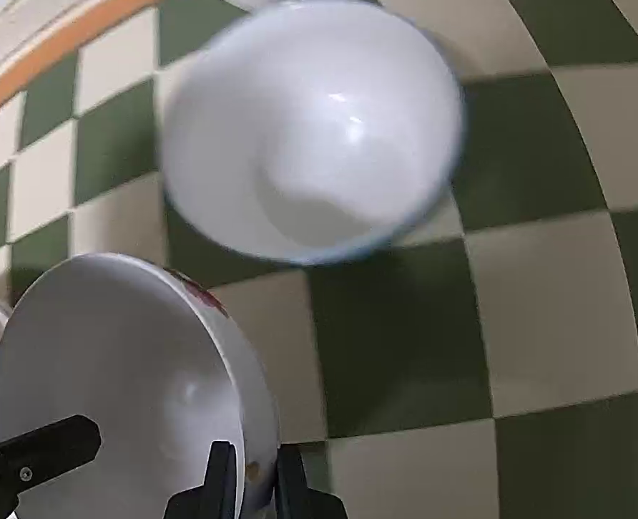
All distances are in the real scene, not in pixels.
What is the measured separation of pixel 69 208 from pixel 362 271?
191mm

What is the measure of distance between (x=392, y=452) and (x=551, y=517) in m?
0.079

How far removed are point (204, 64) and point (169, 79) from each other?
0.102 meters

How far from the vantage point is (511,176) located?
18.3 cm

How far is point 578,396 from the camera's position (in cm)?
15.5

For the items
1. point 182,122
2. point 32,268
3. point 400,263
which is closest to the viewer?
point 182,122

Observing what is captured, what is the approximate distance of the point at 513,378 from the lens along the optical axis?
6.47 inches

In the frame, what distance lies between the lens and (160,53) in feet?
0.851

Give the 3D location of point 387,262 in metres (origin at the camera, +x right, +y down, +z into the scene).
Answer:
(0.029, 0.001, 0.189)

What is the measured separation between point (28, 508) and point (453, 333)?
0.178 metres

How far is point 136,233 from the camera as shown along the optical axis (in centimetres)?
23.1

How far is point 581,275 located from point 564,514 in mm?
100

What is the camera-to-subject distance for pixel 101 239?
0.237m

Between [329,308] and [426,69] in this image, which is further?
[329,308]

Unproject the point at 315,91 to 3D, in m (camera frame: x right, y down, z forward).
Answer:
(0.000, -0.078, 0.196)

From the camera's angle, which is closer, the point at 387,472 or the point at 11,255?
the point at 387,472

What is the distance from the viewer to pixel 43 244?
0.830ft

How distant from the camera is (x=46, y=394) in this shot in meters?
0.138

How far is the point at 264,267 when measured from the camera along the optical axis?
0.204 meters

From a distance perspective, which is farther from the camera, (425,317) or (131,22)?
(131,22)

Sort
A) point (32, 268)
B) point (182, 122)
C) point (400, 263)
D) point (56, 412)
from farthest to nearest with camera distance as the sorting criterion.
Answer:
1. point (32, 268)
2. point (400, 263)
3. point (182, 122)
4. point (56, 412)

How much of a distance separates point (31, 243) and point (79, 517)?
20.3 cm

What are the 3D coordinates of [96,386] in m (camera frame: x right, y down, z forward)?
(-0.086, 0.047, 0.150)
